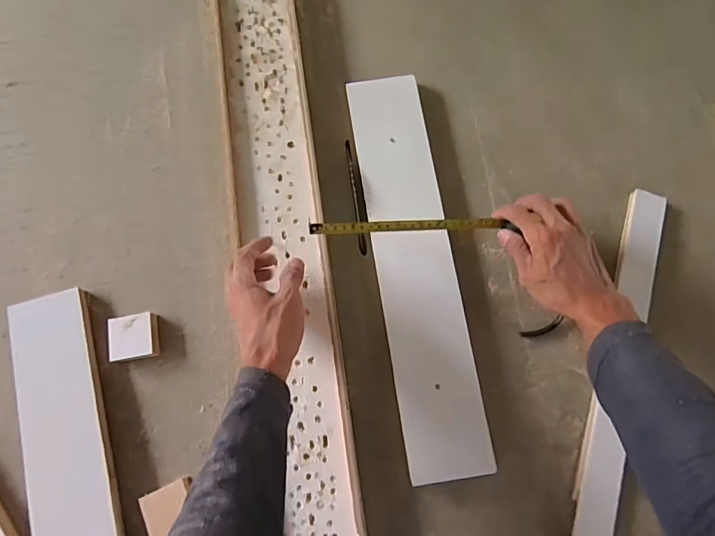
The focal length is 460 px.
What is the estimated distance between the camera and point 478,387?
521mm

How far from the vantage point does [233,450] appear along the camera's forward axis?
1.184ft

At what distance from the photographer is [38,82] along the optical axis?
647 millimetres

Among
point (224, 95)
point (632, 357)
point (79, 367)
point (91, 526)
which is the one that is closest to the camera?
point (632, 357)

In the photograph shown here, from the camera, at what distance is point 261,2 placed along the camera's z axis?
0.646 metres

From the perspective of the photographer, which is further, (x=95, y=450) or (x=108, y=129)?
(x=108, y=129)

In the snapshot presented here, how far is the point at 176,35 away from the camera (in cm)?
65.5

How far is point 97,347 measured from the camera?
1.790 feet

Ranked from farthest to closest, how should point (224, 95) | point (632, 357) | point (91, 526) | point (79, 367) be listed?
point (224, 95), point (79, 367), point (91, 526), point (632, 357)

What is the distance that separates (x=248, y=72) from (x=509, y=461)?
58.3cm

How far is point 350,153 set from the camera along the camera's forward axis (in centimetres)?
60.7

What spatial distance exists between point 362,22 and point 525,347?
495 mm

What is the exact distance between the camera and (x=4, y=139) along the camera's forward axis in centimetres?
62.7

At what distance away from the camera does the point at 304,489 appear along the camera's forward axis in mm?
496

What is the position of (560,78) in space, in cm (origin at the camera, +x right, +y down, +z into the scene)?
(28.1, -26.2, 63.8)

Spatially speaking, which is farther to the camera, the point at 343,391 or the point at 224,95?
the point at 224,95

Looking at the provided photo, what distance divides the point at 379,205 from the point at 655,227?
0.339m

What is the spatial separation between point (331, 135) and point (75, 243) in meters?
0.361

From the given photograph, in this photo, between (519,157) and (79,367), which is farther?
(519,157)

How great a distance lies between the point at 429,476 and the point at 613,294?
0.882 ft

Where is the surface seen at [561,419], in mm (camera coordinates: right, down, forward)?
(232, 174, 526)

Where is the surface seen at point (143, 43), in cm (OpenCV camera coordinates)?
(-30.4, -31.9, 65.6)

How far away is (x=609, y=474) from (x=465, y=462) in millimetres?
154
